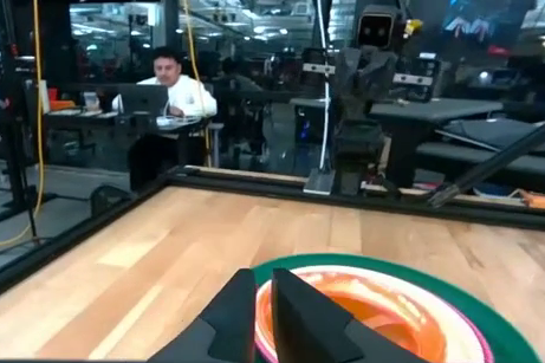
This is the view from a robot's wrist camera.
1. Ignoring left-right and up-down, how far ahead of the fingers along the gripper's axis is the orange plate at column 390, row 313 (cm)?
21.8 cm
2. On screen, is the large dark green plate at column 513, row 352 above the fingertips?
no
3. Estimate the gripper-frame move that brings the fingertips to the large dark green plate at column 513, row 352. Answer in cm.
22.7 cm to the right; 15.6 cm down; 15.9 cm forward
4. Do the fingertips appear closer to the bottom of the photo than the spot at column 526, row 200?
yes
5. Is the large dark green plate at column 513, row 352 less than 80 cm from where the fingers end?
yes
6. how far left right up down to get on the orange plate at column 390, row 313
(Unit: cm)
15.0 cm to the right; 15.8 cm down
